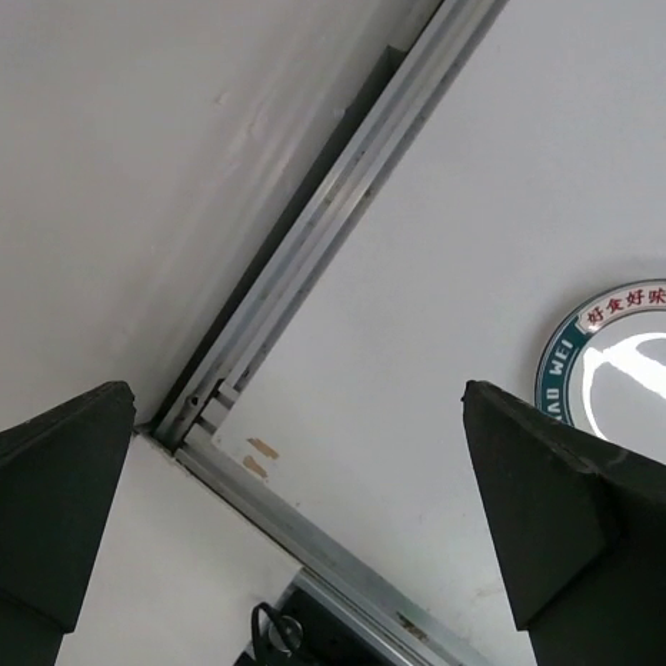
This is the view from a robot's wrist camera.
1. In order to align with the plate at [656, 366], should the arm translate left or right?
right
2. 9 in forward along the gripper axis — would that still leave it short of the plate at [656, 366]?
nope
